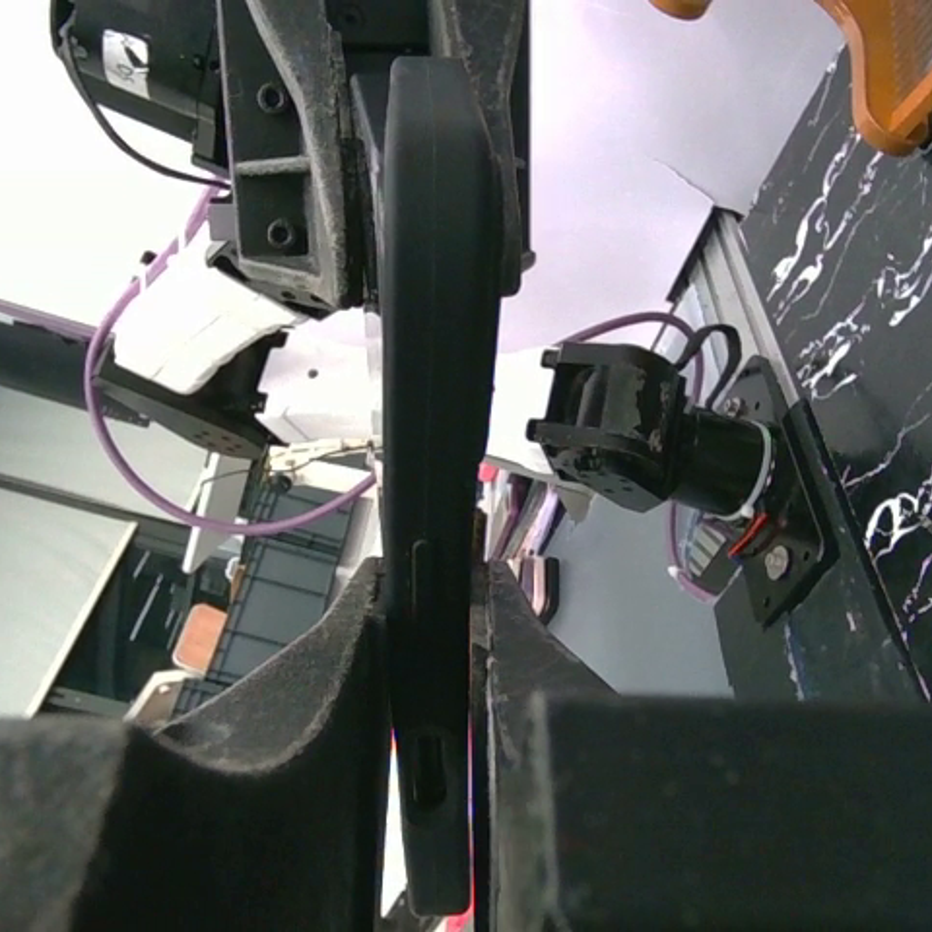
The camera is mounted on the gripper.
The gap from the gripper tips to the phone at (435, 292) is around 7.2cm.
